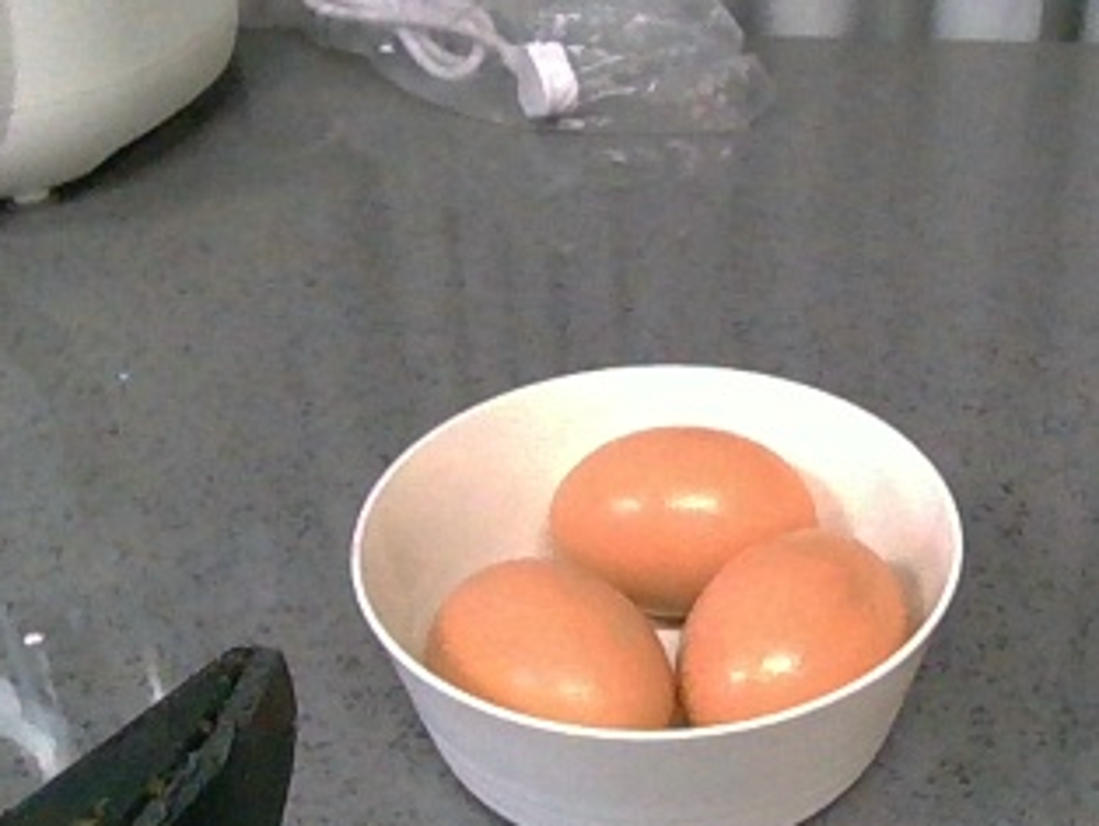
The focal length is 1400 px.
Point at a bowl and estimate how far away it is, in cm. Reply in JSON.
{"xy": [677, 792], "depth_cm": 23.9}
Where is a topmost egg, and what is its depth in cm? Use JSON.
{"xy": [663, 502], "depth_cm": 29.3}
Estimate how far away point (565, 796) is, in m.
0.24
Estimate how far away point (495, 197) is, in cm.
54.1
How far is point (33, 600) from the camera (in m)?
0.33
